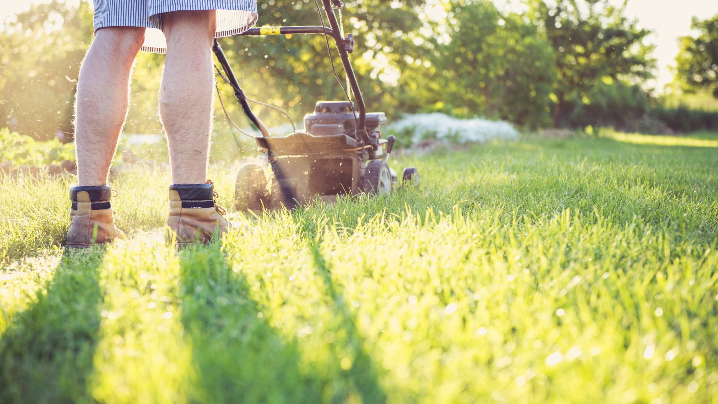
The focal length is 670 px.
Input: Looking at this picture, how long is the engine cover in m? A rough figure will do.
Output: 0.3 meters
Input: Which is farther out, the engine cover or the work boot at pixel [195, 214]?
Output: the engine cover
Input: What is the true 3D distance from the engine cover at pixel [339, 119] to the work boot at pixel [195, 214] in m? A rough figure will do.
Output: 1.0 meters
